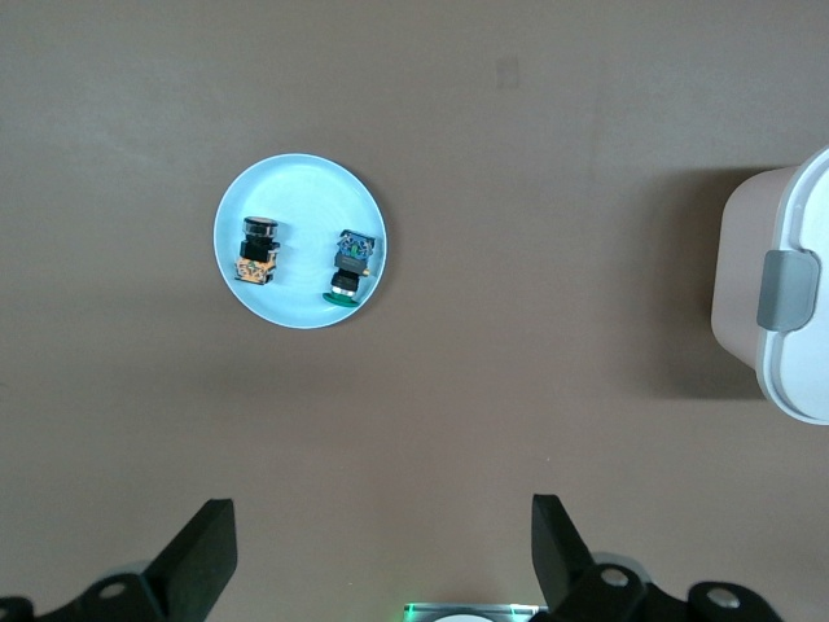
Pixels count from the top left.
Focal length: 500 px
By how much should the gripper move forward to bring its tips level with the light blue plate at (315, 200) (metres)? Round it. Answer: The light blue plate at (315, 200) is 0.39 metres ahead.
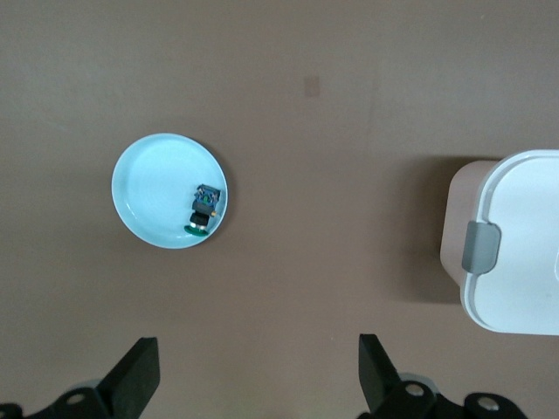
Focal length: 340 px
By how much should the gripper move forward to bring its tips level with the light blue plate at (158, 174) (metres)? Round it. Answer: The light blue plate at (158, 174) is 0.39 metres ahead.
